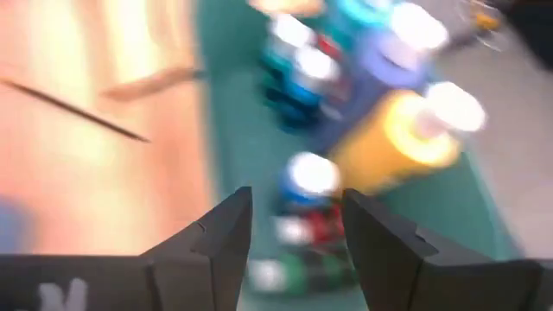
1. 48 centimeters — is point 303,246 closer than that to the camera? Reply YES or NO.
YES.
2. Please tell me the depth of point 98,290 as seen from the camera. Give it in centimetres.
3.4 centimeters.
3. Does point 531,239 sit beyond the 70 centimeters mark from the camera? Reply YES or NO.
YES.
4. ok so point 173,172 and point 543,185, which one is further away from the camera in this shot
Point 543,185.
5. point 260,295 further than 20 centimeters from cam
Reply YES or NO.
YES.
6. I'm wondering how far point 260,295 is from point 531,239. Give it in centimetres.
166.1 centimeters.
